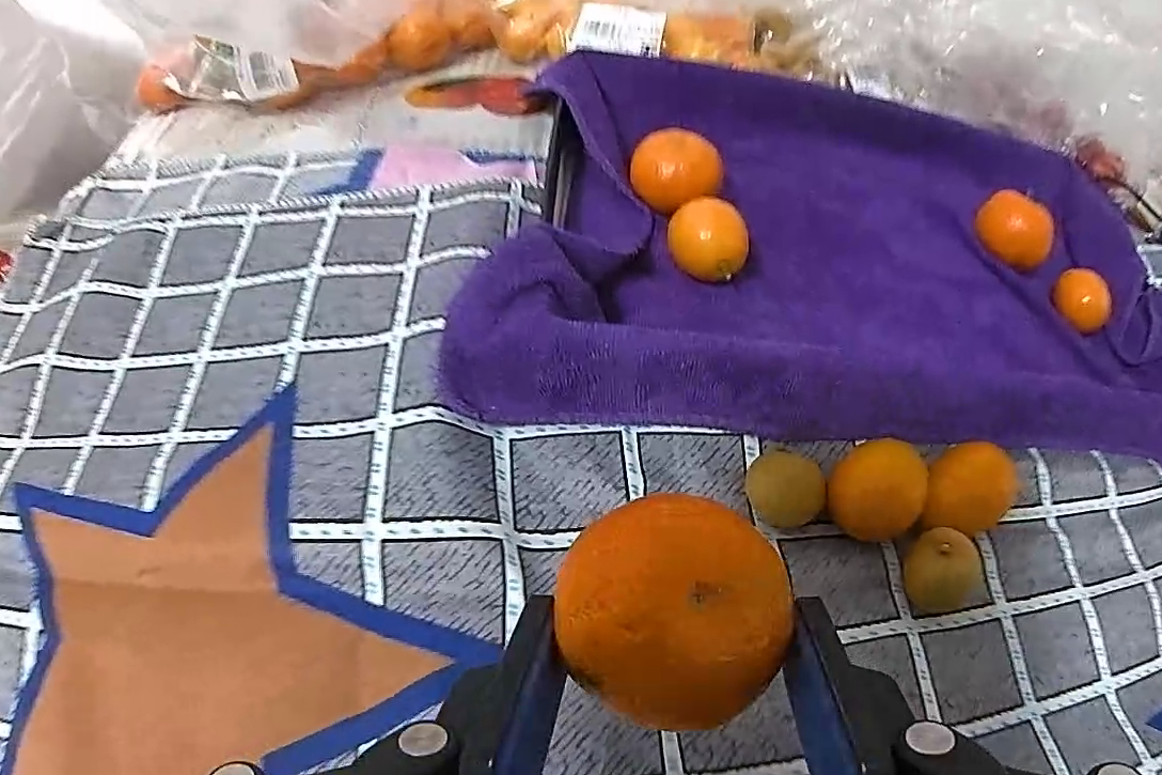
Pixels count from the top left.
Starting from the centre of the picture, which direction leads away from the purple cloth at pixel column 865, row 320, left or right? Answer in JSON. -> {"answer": "left"}
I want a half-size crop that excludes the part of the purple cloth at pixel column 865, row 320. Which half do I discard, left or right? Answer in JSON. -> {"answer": "right"}
